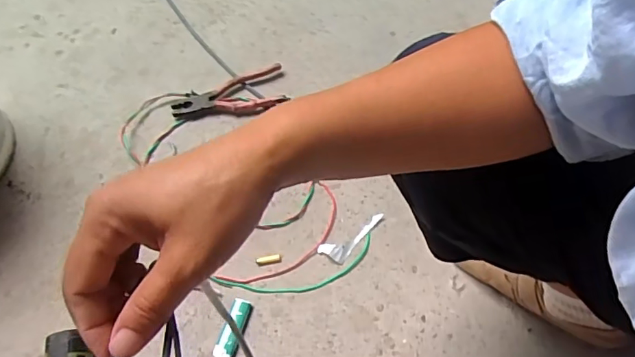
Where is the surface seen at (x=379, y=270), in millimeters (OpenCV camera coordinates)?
(85, 126, 664)

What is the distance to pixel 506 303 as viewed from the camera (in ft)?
2.081

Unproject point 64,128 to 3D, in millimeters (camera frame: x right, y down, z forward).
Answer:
(-408, -80, 786)

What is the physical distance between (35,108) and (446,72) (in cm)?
75.5

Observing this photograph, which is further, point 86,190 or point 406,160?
point 86,190

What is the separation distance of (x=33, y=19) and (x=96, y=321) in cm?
82.1

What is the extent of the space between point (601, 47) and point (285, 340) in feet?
1.710

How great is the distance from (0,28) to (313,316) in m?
0.739

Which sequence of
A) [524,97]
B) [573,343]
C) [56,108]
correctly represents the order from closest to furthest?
[524,97] < [573,343] < [56,108]

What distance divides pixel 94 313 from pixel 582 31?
0.912 ft

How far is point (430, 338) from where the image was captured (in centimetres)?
62.1

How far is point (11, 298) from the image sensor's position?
0.655 meters

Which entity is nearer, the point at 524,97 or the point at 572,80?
the point at 572,80

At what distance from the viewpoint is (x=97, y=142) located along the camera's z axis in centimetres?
77.1

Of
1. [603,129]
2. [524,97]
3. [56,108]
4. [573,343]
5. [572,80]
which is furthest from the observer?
[56,108]

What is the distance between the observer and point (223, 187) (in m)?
0.236

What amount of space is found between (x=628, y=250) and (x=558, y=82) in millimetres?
95

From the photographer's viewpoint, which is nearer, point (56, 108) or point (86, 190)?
point (86, 190)

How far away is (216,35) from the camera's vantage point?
86.8 cm

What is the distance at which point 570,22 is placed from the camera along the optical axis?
24.7 cm

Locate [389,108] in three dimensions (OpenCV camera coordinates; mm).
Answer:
(40, -39, 267)

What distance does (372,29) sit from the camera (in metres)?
0.876

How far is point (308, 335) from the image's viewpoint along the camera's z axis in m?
0.626
